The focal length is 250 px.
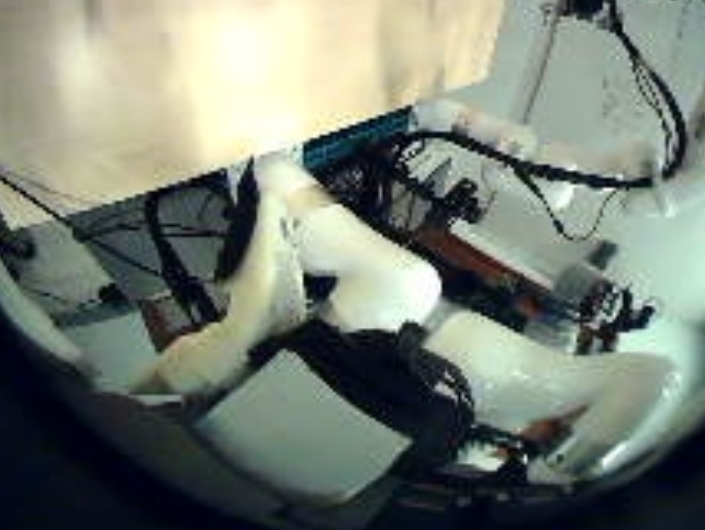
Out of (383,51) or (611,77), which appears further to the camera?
(611,77)

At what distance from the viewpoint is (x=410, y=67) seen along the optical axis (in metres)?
0.36

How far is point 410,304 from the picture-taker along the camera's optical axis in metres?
0.26

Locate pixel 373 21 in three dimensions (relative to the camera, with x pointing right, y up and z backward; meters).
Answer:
(0.020, 0.333, -0.237)

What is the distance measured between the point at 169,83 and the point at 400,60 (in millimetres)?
377

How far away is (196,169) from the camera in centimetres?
28.3

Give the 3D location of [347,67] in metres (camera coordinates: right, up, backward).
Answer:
(-0.017, 0.272, -0.284)

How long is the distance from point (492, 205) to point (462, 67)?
3.878 ft

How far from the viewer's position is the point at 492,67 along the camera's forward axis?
2.846 feet

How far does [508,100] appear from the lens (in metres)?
0.95

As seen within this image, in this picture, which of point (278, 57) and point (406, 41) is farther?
point (406, 41)

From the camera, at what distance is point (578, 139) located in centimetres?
85.6

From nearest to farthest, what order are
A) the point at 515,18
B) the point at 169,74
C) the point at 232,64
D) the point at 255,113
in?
1. the point at 169,74
2. the point at 232,64
3. the point at 255,113
4. the point at 515,18

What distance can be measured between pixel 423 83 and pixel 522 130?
10.13 inches

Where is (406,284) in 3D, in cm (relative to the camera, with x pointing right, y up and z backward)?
(5.0, -2.1, -26.3)

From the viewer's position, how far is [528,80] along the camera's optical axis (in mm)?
803

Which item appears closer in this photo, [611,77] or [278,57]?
[278,57]

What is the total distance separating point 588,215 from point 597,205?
0.09 metres

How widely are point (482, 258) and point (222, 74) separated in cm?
179.7

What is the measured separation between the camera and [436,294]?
0.28 m

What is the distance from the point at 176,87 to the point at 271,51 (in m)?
0.12

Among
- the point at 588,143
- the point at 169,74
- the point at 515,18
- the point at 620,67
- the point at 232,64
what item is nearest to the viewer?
the point at 169,74

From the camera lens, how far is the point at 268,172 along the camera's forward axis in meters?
0.33
